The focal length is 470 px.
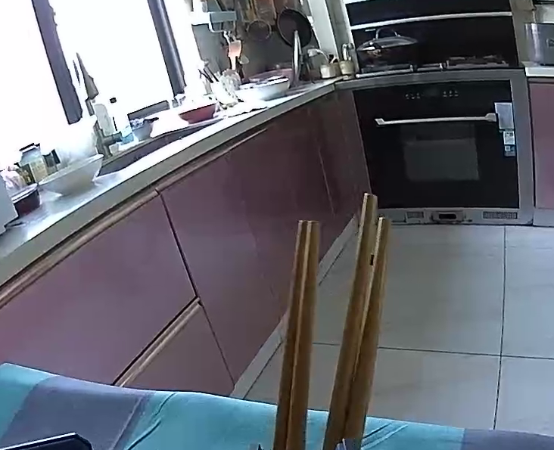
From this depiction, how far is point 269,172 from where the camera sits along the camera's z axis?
1.539m

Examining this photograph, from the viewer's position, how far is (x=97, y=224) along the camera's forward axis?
2.853 ft

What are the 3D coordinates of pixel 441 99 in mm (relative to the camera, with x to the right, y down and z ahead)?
(707, -589, 1935)

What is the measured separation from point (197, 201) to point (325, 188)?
3.054 feet

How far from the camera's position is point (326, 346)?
150.3 centimetres

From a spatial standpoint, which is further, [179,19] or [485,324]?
[179,19]

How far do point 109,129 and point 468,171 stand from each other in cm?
152.1

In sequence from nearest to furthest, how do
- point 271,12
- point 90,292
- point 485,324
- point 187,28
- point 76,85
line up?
point 90,292 → point 485,324 → point 76,85 → point 187,28 → point 271,12

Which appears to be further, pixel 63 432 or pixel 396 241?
pixel 396 241

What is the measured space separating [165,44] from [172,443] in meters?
2.147

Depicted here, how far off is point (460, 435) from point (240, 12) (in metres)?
2.438

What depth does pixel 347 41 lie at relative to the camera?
2.451m

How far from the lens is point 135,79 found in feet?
6.465

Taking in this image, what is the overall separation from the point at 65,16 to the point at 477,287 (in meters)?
1.894

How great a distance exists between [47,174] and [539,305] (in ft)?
5.532

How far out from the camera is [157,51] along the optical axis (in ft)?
6.854

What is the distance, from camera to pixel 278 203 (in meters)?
1.585

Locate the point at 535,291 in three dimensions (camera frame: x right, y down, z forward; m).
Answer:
(0.932, 0.197, 1.490)

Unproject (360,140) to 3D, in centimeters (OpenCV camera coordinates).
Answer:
(39.1, -41.7, 219.4)

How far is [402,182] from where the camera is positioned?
7.199ft

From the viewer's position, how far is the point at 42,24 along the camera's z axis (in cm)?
146.3

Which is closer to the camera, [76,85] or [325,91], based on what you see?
[76,85]

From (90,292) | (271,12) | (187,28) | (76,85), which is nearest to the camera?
(90,292)
